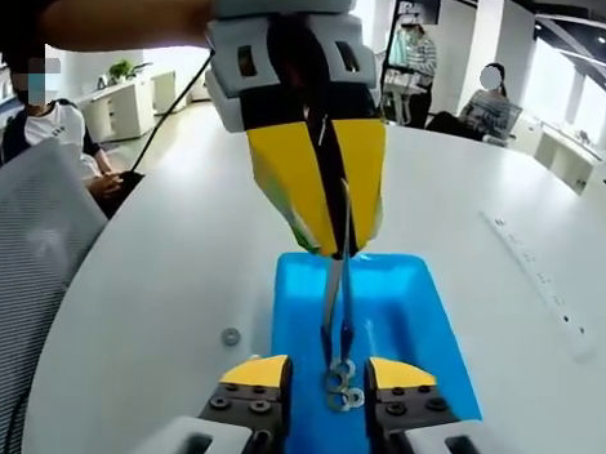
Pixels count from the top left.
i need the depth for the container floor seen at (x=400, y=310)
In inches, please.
Approx. 9in
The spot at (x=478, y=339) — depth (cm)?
Approx. 20cm
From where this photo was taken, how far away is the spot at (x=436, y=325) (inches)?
Approx. 7in
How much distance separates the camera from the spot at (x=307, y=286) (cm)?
Approx. 23cm
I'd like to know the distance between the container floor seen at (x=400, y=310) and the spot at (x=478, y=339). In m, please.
Approx. 0.09m
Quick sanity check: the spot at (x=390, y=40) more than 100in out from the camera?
No
